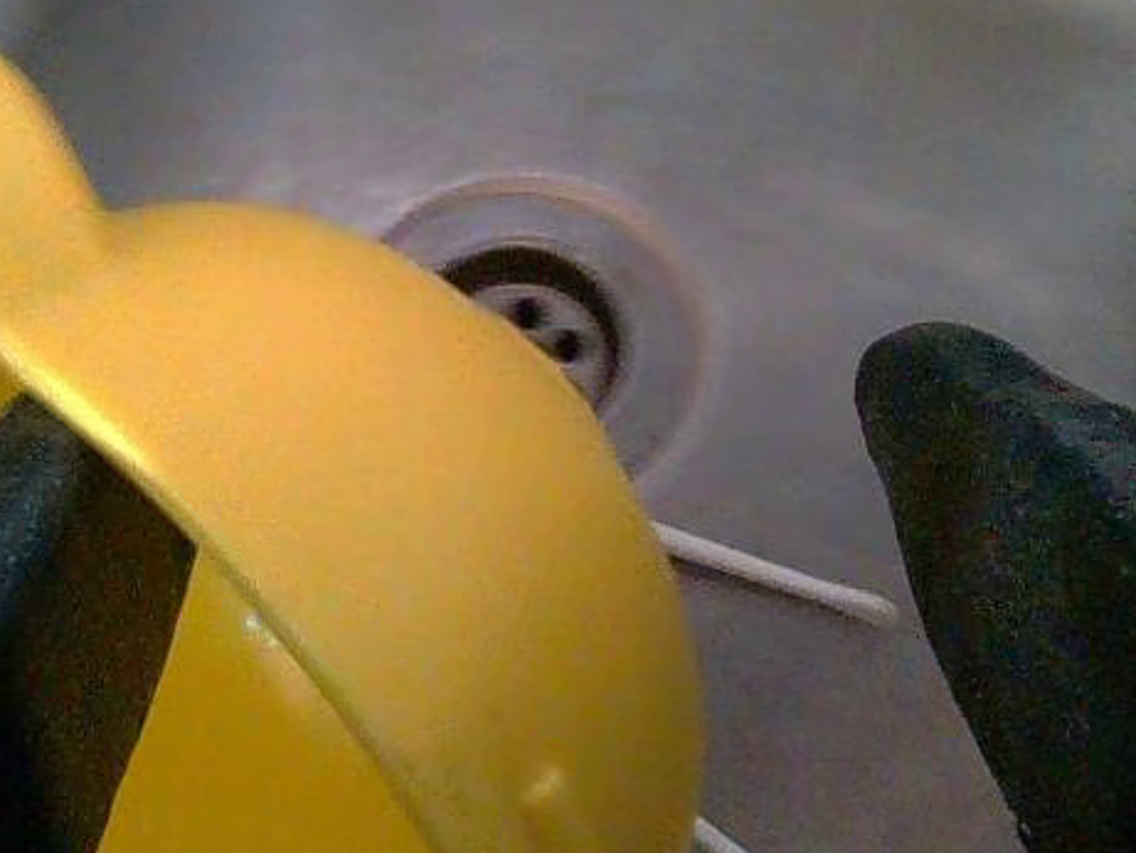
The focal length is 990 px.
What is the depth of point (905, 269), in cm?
21.7
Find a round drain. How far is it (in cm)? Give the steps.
Pixel: (538, 252)
Edges: (467, 187), (688, 398)
Span in pixels = √((688 - 467)² + (398 - 187)²) = 306 px
True span ≈ 7.4 cm
Distance from the camera = focal length · true span / span in pixels = 990 · 7.4 / 306 = 23.9 cm
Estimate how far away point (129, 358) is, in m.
0.067
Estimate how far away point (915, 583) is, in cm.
8.7
